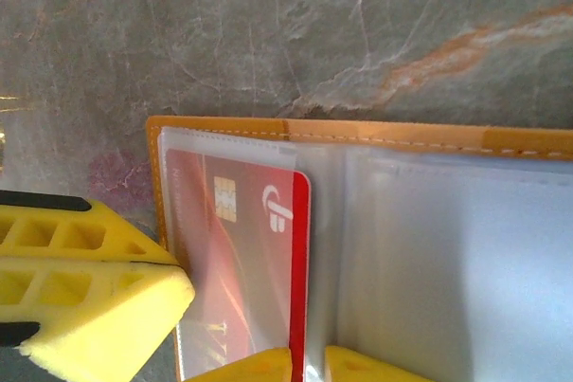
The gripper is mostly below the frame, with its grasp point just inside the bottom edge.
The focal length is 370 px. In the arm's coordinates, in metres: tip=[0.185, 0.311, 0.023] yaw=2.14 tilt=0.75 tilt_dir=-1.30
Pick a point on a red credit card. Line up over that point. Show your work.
Red credit card: at (237, 213)
Spot straight below the gripper: (309, 363)
Gap right in the image: about -0.024 m
Gap up in the image: about 0.035 m
Image right, in the arm's axes = (cos(yaw), sin(yaw)) = (cos(2.14), sin(2.14)) = (-0.539, 0.842)
Image up, in the arm's axes = (-sin(yaw), cos(yaw)) = (-0.842, -0.539)
Move = gap right * image right + gap up * image up = -0.024 * (-0.539, 0.842) + 0.035 * (-0.842, -0.539) = (-0.017, -0.039) m
Target = tip + move = (0.185, 0.311) + (-0.017, -0.039) = (0.168, 0.272) m
Length of the move = sqrt((-0.017)^2 + (-0.039)^2) = 0.043 m
Lined up before moving (within 0.02 m)? 0.043 >= 0.02, so no
